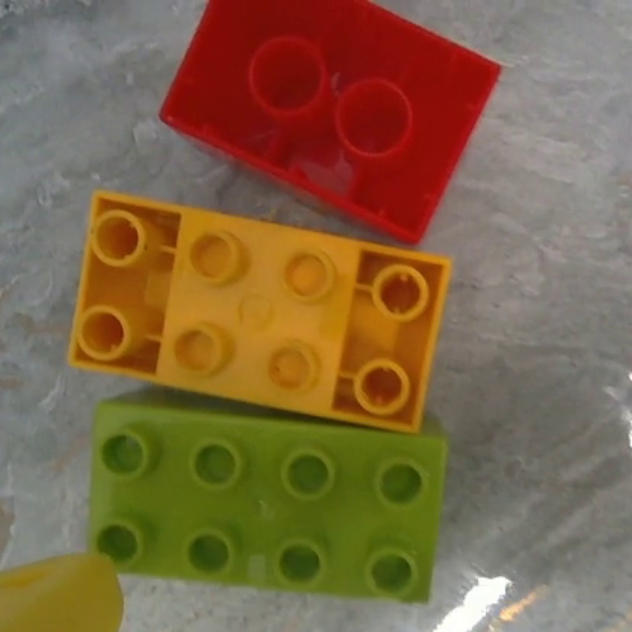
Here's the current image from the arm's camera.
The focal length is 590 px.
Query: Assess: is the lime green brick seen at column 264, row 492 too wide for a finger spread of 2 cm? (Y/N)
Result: Y
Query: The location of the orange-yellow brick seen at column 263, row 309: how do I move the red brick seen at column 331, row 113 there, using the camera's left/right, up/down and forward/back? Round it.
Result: 1 cm to the left, 3 cm down and 0 cm forward
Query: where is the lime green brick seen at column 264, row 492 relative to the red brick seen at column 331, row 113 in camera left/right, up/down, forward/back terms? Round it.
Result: 1 cm to the left, 6 cm down and 1 cm forward
